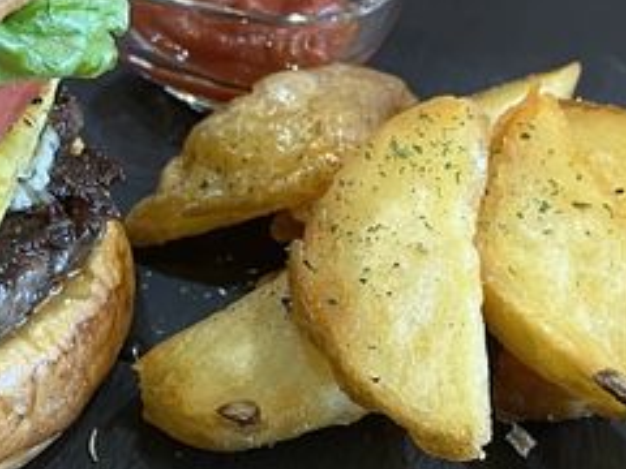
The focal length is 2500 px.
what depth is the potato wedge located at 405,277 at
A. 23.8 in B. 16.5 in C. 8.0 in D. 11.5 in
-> B. 16.5 in
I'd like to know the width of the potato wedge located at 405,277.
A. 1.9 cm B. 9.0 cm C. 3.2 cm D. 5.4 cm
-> C. 3.2 cm
